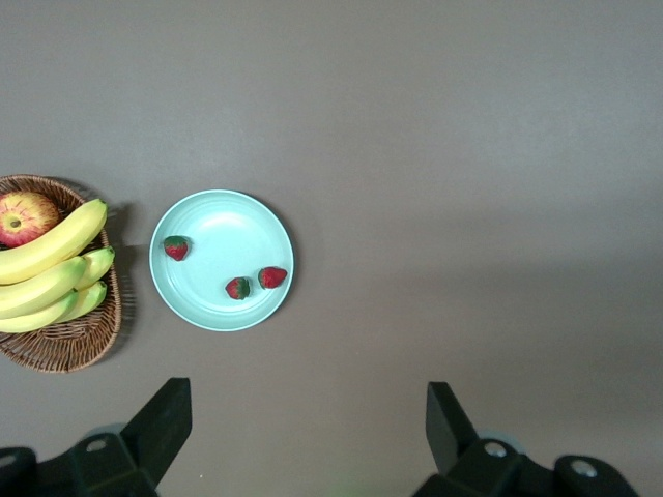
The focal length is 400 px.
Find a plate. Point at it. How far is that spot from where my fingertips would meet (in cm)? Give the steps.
Where the fingertips would meet: pixel (309, 404), depth ≈ 16.4 cm
Plate: pixel (223, 223), depth ≈ 56.4 cm
Forward = object depth - fingertip depth = 56.4 - 16.4 = 40.0 cm
Right of the fingertips ≈ -14.6 cm
Down from the fingertips ≈ -10.4 cm
Total distance = √(forward² + right² + down²) = √(40.0² + (-14.6)² + (-10.4)²) = 43.8 cm
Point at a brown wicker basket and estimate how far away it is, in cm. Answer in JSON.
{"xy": [63, 348], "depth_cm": 58.4}
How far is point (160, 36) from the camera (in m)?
0.523
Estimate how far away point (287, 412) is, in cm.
62.0
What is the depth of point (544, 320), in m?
0.594
